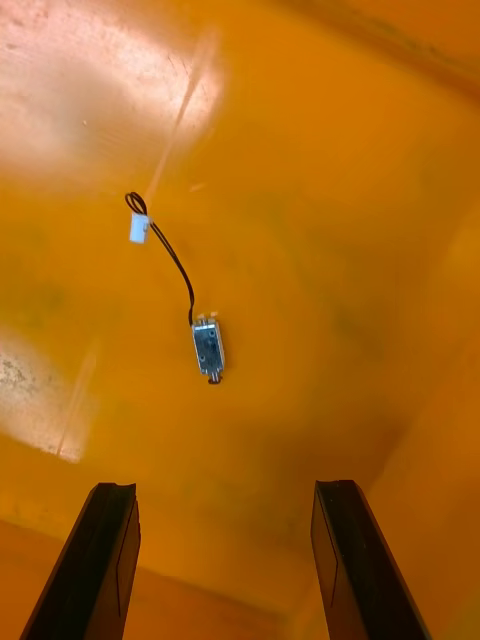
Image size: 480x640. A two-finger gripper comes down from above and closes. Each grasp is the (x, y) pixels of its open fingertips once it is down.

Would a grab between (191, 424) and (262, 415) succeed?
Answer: No

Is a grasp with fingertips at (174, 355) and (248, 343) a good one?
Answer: Yes

